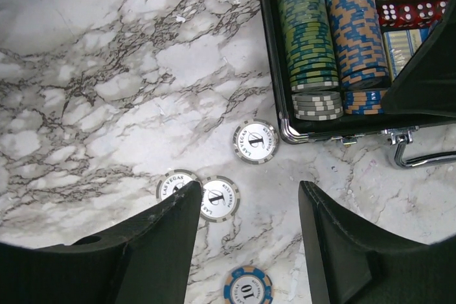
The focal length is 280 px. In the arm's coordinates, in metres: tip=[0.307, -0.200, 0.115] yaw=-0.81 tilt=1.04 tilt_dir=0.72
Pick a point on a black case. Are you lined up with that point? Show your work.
Black case: pixel (453, 85)
Spot straight below the gripper: (247, 191)
Error right in the picture: about 0.122 m
Error up in the picture: about 0.062 m
Picture right, in the arm's axes = (cos(yaw), sin(yaw)) = (cos(-0.81), sin(-0.81)) = (0.689, -0.724)
Picture up, in the arm's axes = (-sin(yaw), cos(yaw)) = (0.724, 0.689)
Move = error right * picture right + error up * picture up = 0.122 * (0.689, -0.724) + 0.062 * (0.724, 0.689) = (0.129, -0.046) m
Goal = tip + move = (0.307, -0.200) + (0.129, -0.046) = (0.436, -0.246) m
Distance to move = sqrt(0.129^2 + (-0.046)^2) = 0.137 m
Lined up (within 0.02 m)? 0.137 >= 0.02, so no
